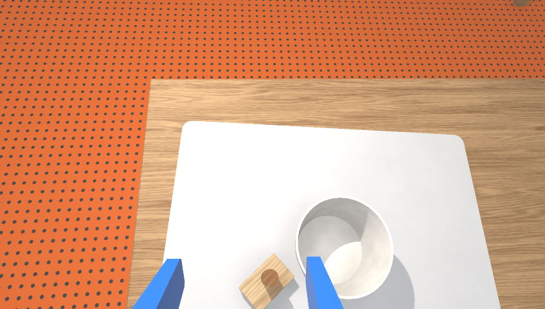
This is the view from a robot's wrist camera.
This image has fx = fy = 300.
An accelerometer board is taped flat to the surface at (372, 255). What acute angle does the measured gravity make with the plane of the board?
9°

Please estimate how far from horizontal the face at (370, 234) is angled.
82°

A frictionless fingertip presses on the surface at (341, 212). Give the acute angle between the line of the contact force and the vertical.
81°

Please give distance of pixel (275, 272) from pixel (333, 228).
0.123 metres

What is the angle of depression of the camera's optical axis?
68°

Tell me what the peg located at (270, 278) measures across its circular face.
0.021 metres

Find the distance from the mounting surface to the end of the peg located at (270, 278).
0.034 metres

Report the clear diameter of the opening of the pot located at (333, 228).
0.119 metres

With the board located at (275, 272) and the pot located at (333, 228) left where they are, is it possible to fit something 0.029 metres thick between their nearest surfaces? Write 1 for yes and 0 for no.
0

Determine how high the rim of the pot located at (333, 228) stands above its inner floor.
0.076 metres

